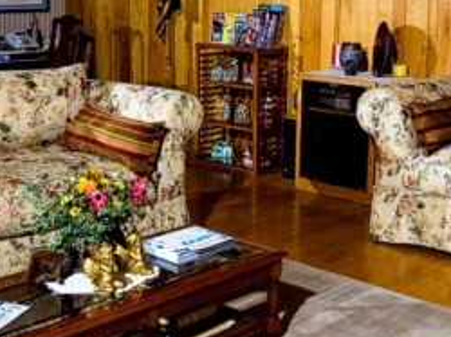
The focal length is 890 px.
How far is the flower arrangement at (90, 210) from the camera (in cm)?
286.7
